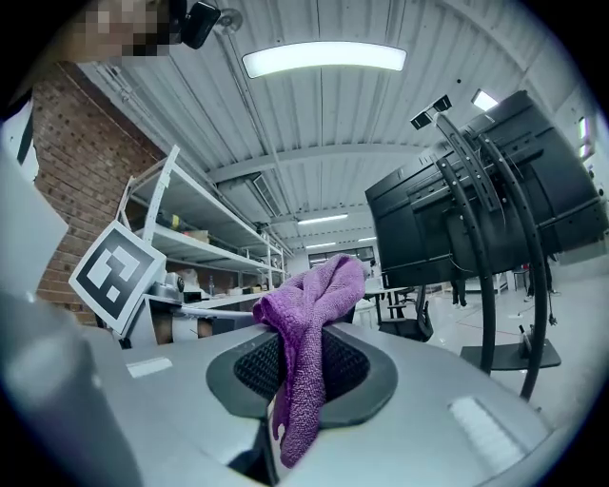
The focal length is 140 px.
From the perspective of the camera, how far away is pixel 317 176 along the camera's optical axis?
2.422 m

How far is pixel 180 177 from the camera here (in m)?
0.721

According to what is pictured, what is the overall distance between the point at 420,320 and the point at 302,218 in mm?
3140

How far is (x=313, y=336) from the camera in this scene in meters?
0.083

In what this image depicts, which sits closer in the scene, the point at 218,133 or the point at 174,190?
the point at 174,190

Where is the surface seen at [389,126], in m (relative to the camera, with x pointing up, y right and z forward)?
(1.610, 1.145, 1.441)

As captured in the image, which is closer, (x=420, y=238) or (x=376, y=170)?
(x=420, y=238)

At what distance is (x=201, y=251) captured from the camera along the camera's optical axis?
968mm

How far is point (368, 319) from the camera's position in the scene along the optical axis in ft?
4.788

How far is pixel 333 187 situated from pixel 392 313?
2844mm

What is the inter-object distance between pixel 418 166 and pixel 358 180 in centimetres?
219.1

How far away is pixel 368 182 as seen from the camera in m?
2.652

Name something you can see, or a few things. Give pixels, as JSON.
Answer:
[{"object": "screen", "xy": [457, 210]}, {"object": "cloth", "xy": [309, 315]}]

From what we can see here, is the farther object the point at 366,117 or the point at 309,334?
the point at 366,117

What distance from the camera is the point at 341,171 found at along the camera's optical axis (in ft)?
7.694

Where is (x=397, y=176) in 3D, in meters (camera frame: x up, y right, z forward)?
(0.419, 0.562, 0.738)

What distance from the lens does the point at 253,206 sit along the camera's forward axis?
100.06 inches

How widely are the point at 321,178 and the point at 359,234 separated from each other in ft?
8.331
